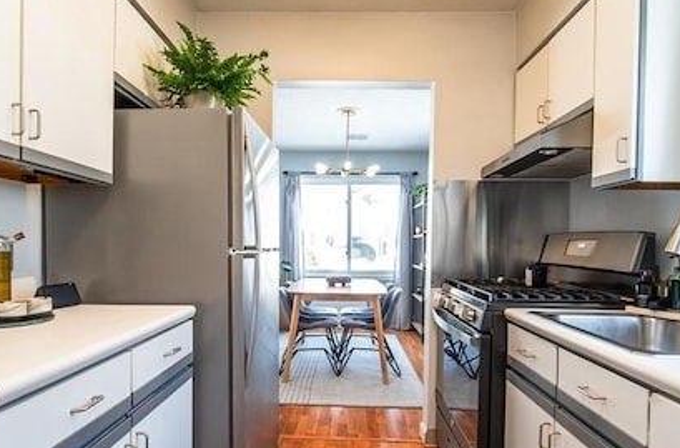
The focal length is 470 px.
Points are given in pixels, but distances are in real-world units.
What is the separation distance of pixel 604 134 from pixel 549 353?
2.87 feet

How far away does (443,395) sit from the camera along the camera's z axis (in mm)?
2420

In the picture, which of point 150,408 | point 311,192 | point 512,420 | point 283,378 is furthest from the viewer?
point 311,192

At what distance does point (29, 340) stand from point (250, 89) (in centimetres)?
134

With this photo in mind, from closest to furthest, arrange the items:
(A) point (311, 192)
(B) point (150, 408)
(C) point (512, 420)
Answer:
(B) point (150, 408)
(C) point (512, 420)
(A) point (311, 192)

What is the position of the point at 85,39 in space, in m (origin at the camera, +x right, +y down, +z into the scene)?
(-0.83, -0.60, 1.60)

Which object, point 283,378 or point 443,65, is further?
point 283,378

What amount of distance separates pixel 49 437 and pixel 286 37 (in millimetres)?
2370

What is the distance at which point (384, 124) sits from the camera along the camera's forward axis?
206 inches

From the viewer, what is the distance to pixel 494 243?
8.81 feet

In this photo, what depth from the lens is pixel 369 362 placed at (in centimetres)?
448

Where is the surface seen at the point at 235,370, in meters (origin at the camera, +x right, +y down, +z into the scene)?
(-0.40, 0.57, 1.80)

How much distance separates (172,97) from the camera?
2.13 metres

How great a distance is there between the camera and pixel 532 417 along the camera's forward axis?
1.49 m

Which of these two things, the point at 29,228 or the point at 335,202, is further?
the point at 335,202

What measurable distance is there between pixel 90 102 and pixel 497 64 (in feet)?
6.97

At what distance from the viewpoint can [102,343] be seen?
1.10 m

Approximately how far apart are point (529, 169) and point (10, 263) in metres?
2.15

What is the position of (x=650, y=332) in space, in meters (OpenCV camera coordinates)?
(1.07, 0.37, 1.58)

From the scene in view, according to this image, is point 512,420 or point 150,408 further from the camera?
point 512,420

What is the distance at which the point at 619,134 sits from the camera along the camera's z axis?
164 cm

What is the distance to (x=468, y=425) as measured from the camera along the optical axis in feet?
6.31

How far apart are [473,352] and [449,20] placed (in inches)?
74.7
